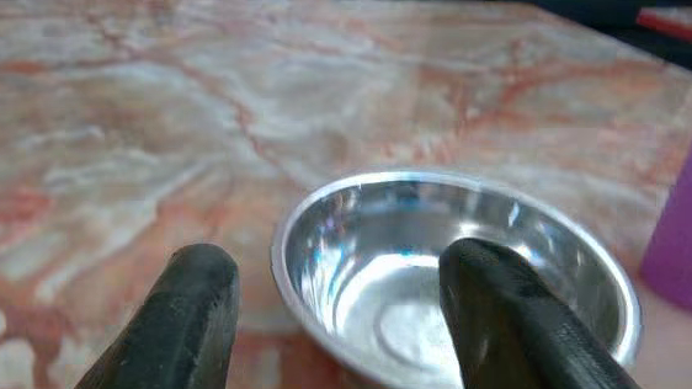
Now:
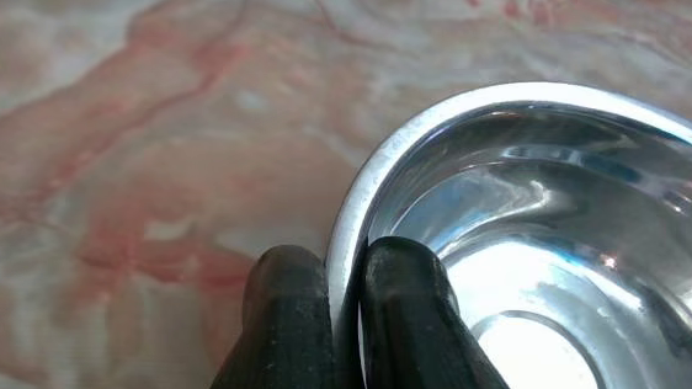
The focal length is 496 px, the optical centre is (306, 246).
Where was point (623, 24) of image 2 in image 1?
[501, 150]
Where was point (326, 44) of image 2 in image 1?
[290, 196]
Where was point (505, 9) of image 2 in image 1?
[414, 155]
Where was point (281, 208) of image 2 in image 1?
[272, 298]
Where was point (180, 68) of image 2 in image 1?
[194, 225]
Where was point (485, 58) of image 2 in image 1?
hidden
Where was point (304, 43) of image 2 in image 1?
[275, 198]
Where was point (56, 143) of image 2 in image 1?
[120, 281]
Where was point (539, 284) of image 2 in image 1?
hidden
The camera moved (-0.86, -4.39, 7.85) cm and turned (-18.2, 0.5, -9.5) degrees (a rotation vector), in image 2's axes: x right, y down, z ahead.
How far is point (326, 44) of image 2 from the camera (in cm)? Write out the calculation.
In image 1: (290, 196)
Lens distortion: small
Corrected for the turn = (290, 196) rotated by (18.2, -0.5, 9.5) degrees = (307, 24)
Parallax in y = 24 - 44 = -20 px
Pixels from centre = 24 - 246 = -222 px
Depth = (focal length × move down - pixels from centre × move ahead) / parallax = (496 × (-4.39) - (-222) × 7.85) / (-20) = (-2177.44 - (-1742.7)) / (-20) = -434.74 / (-20) = 21.7 cm
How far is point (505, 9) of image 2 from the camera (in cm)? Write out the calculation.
In image 1: (414, 155)
Lens distortion: small
Corrected for the turn = (414, 155) rotated by (18.2, -0.5, 9.5) degrees = (450, -1)
Parallax in x = 450 - 505 = -55 px
Pixels from centre = 450 - 306 = 144 px
Depth = (focal length × move right - pixels from centre × move ahead) / parallax = (496 × (-0.86) - 144 × 7.85) / (-55) = (-426.56 - 1130.4) / (-55) = -1556.96 / (-55) = 28.3 cm
